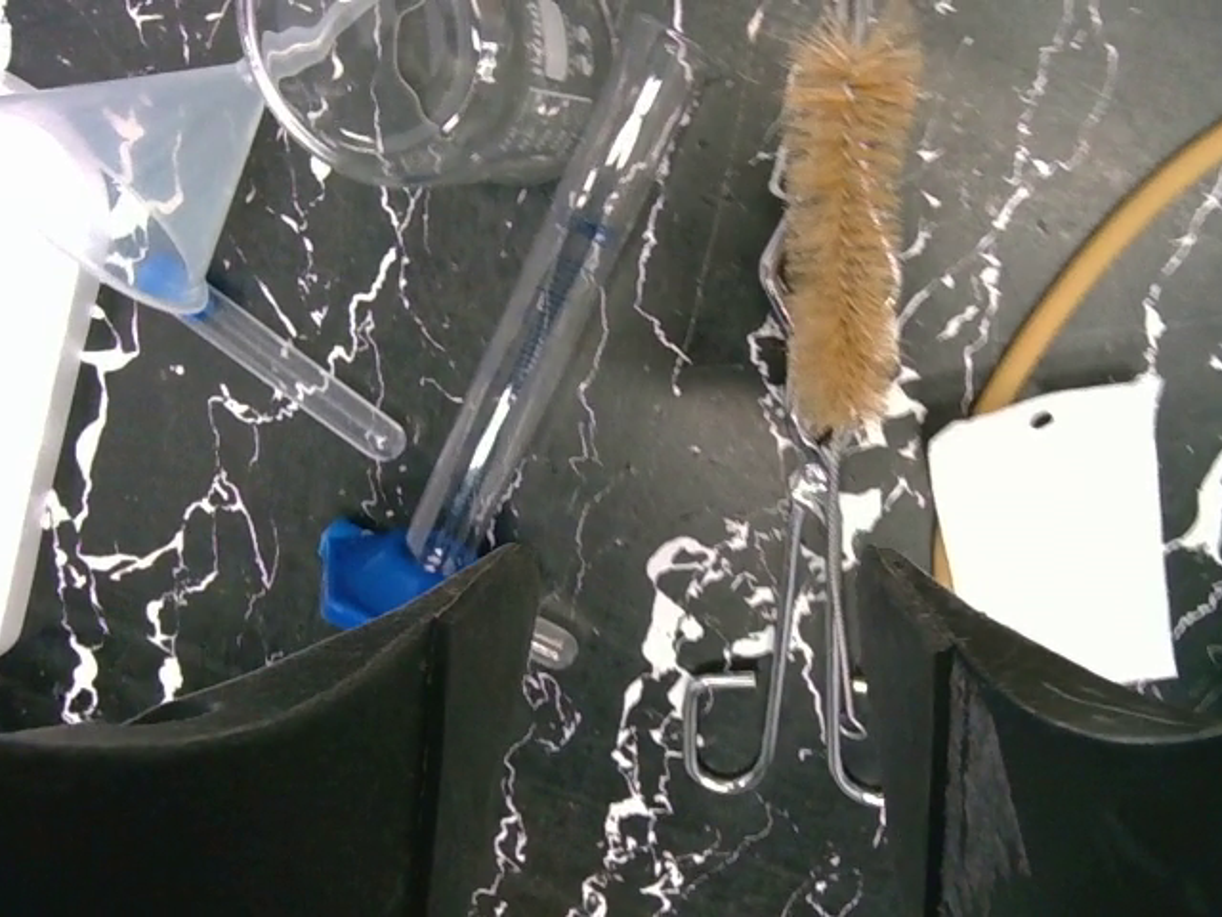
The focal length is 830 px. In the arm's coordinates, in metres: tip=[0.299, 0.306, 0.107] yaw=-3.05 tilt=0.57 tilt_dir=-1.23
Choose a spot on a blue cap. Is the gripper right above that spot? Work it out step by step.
Blue cap: at (377, 577)
Going straight down, the gripper lands at: (752, 428)
Gap right in the picture ≈ -0.096 m
Gap up in the picture ≈ -0.034 m
Picture right, in the arm's axes = (cos(yaw), sin(yaw)) = (cos(-3.05), sin(-3.05)) = (-0.996, -0.091)
Picture up, in the arm's axes = (-sin(yaw), cos(yaw)) = (0.091, -0.996)
Move = gap right * picture right + gap up * picture up = -0.096 * (-0.996, -0.091) + (-0.034) * (0.091, -0.996) = (0.093, 0.043) m
New position = tip + move = (0.299, 0.306) + (0.093, 0.043) = (0.392, 0.349) m
Distance to move = sqrt(0.093^2 + 0.043^2) = 0.102 m
Lined up (within 0.02 m)? 0.102 >= 0.02, so no
